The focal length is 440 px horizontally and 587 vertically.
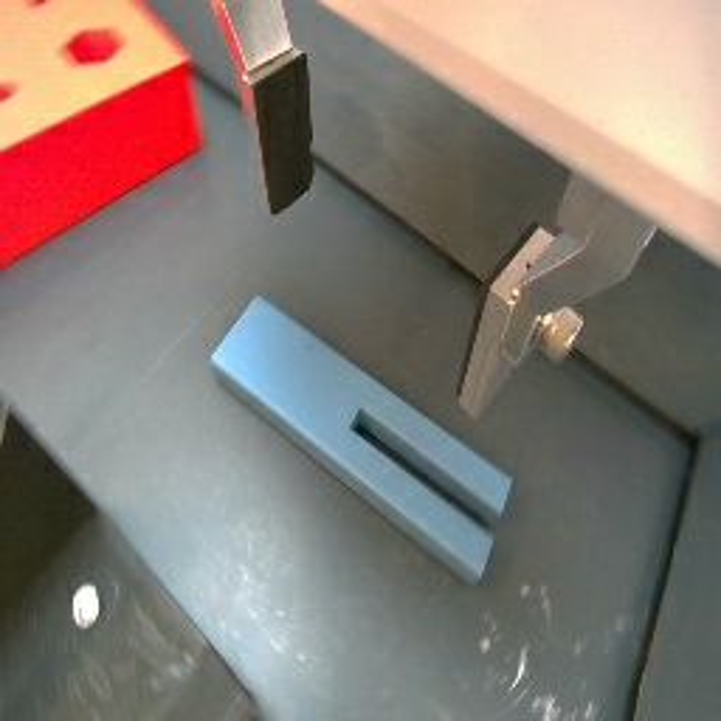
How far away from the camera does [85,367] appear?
0.766 feet

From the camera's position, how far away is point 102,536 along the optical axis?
0.19m

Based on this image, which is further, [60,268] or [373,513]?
[60,268]

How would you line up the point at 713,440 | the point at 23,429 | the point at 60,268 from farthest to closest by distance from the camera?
the point at 60,268 → the point at 713,440 → the point at 23,429

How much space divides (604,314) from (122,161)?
0.30 metres

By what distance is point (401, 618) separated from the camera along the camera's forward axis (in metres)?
0.19

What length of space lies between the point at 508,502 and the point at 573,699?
66 millimetres

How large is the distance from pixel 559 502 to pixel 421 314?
0.11 metres

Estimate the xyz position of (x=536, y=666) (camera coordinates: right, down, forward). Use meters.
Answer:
(0.079, 0.098, 0.187)

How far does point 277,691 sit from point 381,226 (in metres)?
0.21

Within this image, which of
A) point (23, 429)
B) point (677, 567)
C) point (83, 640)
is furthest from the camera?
point (677, 567)

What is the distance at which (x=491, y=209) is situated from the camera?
0.26 metres

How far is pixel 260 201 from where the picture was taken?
0.29 metres

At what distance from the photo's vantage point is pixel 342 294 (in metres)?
0.27

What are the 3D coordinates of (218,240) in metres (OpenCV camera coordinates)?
(-0.085, -0.057, 0.277)

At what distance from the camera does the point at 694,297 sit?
222mm

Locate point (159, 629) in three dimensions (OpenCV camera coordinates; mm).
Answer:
(-79, 82, 177)

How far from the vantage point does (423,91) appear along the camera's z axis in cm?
27.0

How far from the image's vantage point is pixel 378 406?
0.22m

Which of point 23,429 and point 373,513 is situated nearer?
point 23,429

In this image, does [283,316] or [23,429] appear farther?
[283,316]

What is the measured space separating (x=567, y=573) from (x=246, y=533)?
0.15m

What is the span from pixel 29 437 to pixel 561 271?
6.70 inches
